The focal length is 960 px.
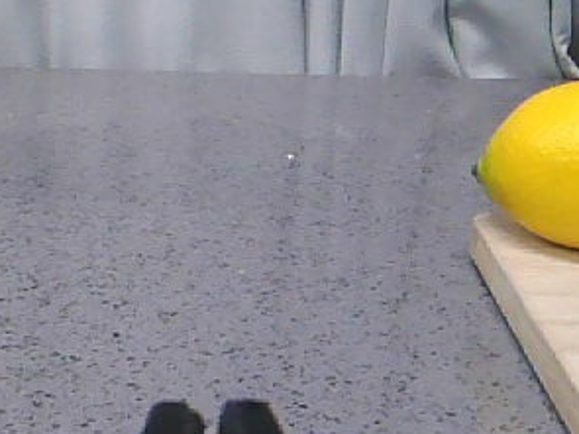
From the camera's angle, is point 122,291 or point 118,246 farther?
point 118,246

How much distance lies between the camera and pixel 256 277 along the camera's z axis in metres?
0.40

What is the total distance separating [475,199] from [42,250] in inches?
8.56

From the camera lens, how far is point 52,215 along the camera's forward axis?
44.6 cm

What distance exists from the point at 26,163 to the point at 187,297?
0.595 ft

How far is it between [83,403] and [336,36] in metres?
0.47

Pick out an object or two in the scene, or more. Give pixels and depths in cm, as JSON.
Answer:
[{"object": "grey countertop", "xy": [12, 273], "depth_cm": 38.5}]

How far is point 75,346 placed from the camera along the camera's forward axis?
335mm

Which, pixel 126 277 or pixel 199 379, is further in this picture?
pixel 126 277

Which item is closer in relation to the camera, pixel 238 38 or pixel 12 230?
pixel 12 230

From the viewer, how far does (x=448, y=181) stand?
51.7cm

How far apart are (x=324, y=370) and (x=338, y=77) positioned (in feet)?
1.39

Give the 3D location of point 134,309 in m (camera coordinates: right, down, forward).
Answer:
(-0.059, 0.035, 0.363)

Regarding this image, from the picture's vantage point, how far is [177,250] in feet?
1.36

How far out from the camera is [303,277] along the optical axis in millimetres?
397

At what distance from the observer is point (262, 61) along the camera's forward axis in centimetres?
72.6

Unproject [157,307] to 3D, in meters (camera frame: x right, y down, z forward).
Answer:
(-0.050, 0.034, 0.364)

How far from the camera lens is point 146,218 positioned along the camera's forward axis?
1.466ft
